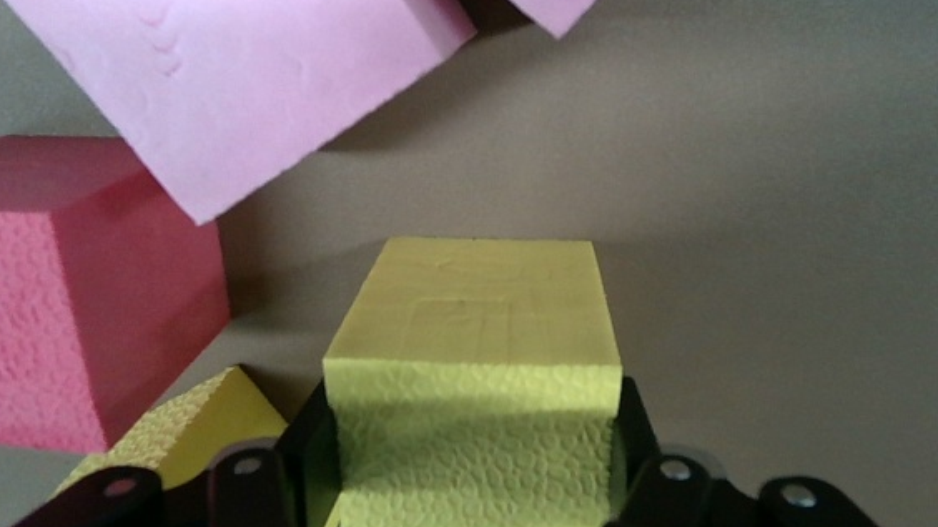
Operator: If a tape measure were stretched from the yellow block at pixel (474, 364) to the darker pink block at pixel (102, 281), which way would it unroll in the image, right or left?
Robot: Left.
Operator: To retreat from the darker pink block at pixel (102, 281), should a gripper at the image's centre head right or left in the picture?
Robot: Right.
